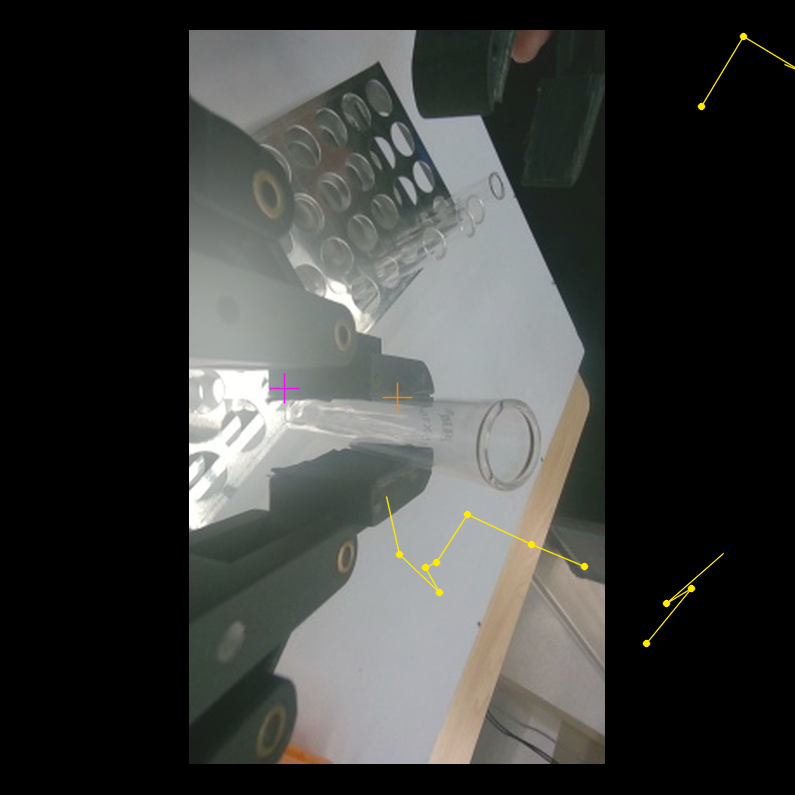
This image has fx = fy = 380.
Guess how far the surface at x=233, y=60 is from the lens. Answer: about 228 millimetres
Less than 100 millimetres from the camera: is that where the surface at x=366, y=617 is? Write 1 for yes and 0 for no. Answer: 0
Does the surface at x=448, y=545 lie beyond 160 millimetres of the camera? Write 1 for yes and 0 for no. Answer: 1
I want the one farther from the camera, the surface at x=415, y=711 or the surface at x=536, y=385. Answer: the surface at x=536, y=385
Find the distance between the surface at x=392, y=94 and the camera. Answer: about 215 millimetres
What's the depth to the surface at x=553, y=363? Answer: about 488 millimetres
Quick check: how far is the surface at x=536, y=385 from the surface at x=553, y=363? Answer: about 56 millimetres
